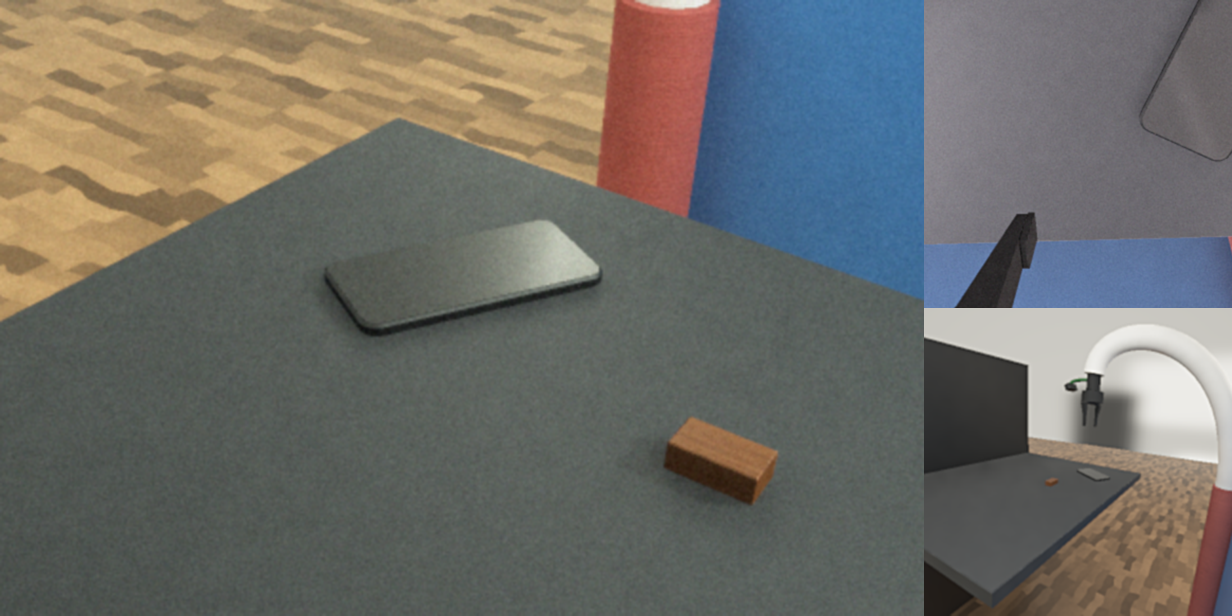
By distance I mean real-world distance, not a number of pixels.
Question: need distance pixel [1039, 220] to pixel [1222, 139]
A rough figure will do.
Answer: about 16 cm

Question: Can you measure pixel [968, 26] to pixel [1014, 21]? A rough figure will do.
Answer: about 3 cm

Question: Compute the depth of pixel [1039, 220] in camera coordinates. A rough figure will do.
Answer: about 39 cm

Question: Estimate how far pixel [1152, 160] lies from pixel [1197, 111] in the physical scene. A rough figure will do.
Answer: about 5 cm

Question: how far away is pixel [1191, 174] from the camera in this shot
A rough figure will do.
Answer: about 36 cm

Question: how far away is pixel [1197, 111] from the camera in this shot
A rough figure will do.
Answer: about 33 cm

Question: is pixel [968, 26] further away than 10 cm from cam
Reply YES or NO.
Answer: YES

